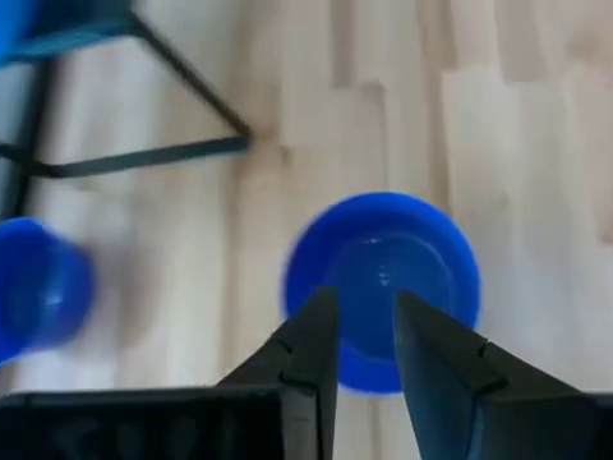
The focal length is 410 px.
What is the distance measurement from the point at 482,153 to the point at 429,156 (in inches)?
1.42

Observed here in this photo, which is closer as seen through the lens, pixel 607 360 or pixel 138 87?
pixel 607 360

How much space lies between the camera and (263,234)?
329 millimetres

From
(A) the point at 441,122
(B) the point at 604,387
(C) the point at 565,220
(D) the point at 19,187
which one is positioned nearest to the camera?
(B) the point at 604,387

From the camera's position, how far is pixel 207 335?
0.324 m

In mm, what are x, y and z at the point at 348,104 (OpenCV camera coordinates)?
(34, -100, 330)

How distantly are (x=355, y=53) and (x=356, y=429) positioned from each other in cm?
28.6

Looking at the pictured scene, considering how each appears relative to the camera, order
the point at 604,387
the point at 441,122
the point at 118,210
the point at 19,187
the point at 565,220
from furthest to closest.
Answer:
the point at 19,187
the point at 118,210
the point at 441,122
the point at 565,220
the point at 604,387

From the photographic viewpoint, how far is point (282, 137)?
1.129ft

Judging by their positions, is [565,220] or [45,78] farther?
[45,78]

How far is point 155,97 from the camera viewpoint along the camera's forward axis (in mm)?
406

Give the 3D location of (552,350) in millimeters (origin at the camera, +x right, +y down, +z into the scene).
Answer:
(149, 73, 240)

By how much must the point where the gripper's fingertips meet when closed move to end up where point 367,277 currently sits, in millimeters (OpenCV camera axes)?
(26, 14, 181)

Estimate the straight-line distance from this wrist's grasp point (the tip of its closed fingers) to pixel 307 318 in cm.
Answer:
2.8

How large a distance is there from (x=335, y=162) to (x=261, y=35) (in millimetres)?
151

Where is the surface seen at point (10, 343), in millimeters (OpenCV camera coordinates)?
(-252, 97, 365)

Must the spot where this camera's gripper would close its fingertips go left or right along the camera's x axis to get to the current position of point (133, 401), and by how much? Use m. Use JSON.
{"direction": "left", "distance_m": 0.032}

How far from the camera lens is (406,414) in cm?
26.1

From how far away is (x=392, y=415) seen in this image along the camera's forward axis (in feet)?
0.864

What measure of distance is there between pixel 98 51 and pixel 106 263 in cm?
23.5

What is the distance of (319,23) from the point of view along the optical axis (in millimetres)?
359

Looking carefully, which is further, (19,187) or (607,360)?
(19,187)

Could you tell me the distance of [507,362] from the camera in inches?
2.59

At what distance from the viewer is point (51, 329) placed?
33.0cm

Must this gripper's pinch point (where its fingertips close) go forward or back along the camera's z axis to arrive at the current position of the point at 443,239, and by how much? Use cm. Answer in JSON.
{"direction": "forward", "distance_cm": 15.0}

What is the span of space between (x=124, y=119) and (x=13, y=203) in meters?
0.137

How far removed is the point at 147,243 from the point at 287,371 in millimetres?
331
